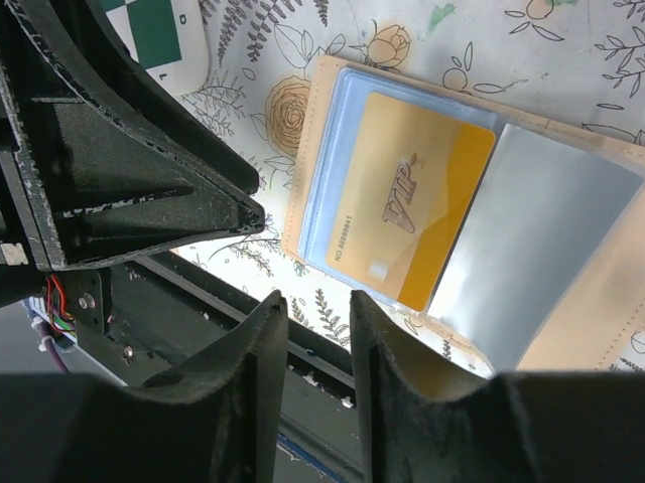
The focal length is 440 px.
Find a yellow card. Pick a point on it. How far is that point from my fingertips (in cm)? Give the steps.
Where the fingertips would meet: at (318, 300), depth ≈ 14.9 cm
Yellow card: at (421, 151), depth ≈ 17.6 cm
Forward = object depth - fingertip depth = 17.6 - 14.9 = 2.7 cm
Right of the fingertips ≈ 4.2 cm
Down from the fingertips ≈ -5.7 cm
Total distance = √(forward² + right² + down²) = √(2.7² + 4.2² + (-5.7)²) = 7.6 cm
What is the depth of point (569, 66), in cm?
15.2
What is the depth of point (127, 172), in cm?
16.0
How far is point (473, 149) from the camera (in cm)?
16.5
